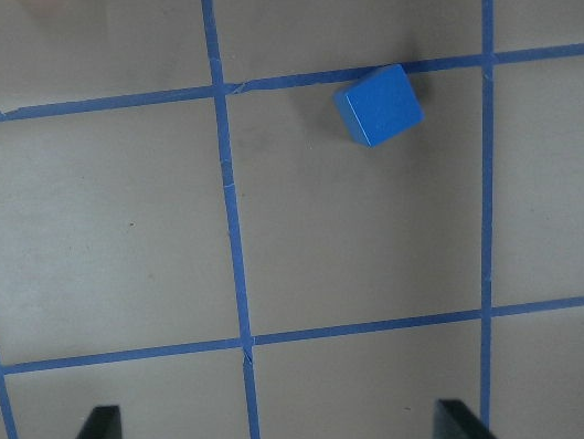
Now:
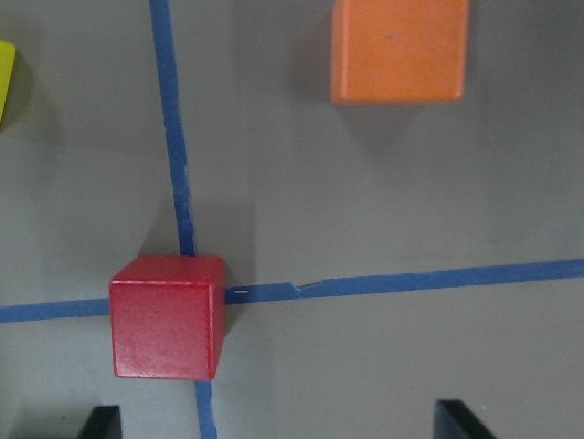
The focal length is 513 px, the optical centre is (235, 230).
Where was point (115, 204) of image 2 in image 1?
out of view
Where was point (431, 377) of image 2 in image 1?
[93, 169]
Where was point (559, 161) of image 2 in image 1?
[149, 29]
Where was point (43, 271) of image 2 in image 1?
out of view
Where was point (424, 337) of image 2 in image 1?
[86, 143]
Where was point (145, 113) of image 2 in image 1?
out of view
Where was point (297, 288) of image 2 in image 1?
[4, 113]
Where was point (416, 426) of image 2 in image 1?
[89, 202]
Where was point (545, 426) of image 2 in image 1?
[167, 198]
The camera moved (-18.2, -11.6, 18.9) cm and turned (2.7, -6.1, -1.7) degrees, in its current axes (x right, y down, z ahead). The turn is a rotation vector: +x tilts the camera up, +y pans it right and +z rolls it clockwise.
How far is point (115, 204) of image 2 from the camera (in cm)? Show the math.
Same point in image 1: out of view, so can't triangulate
Depth by eye ≈ 27.5 cm
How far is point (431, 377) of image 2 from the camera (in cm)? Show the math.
Same point in image 1: (93, 169)
Lens distortion: small
Without the rotation = (93, 169) rotated by (-2.7, 6.1, 1.7) degrees = (152, 191)
Disparity in x = 152 - 431 = -279 px
Pixels from centre = 152 - 235 = -83 px
Depth = (focal length · move right - pixels from centre · move ahead) / disparity = (513 · (-18.2) - (-83) · 18.9) / (-279) = (-9336.6 - (-1568.7)) / (-279) = -7767.9 / (-279) = 27.8 cm
